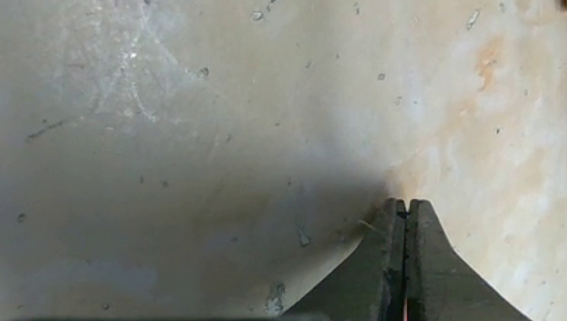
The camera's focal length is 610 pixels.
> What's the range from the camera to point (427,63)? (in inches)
5.8 in
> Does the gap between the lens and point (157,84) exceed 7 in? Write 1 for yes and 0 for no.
0
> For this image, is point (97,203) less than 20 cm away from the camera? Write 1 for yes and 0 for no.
1
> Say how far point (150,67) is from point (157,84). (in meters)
0.003 m
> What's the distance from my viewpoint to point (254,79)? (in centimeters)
11.9 cm
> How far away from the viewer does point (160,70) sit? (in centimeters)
10.8 cm
